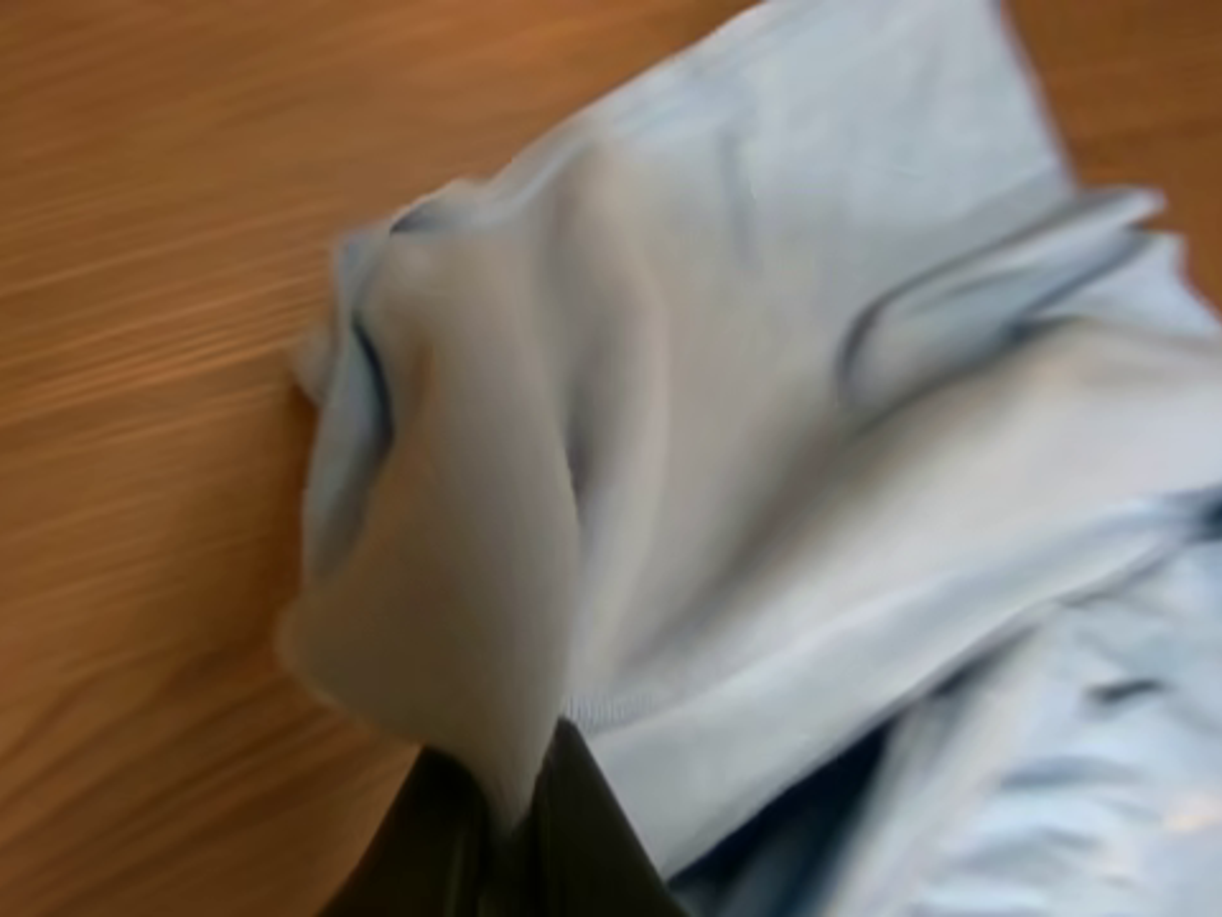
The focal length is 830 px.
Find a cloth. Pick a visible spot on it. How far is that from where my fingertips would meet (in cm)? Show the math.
Where the fingertips would meet: pixel (505, 754), depth ≈ 9.5 cm
Cloth: pixel (785, 385), depth ≈ 30.2 cm
Ahead = object depth - fingertip depth = 30.2 - 9.5 = 20.7 cm
Right of the fingertips ≈ 10.0 cm
Down from the fingertips ≈ -6.1 cm
Distance = √(ahead² + right² + down²) = √(20.7² + 10.0² + (-6.1)²) = 23.8 cm
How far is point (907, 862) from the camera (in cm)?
28.5
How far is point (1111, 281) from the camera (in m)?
0.32
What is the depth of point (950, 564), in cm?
28.8
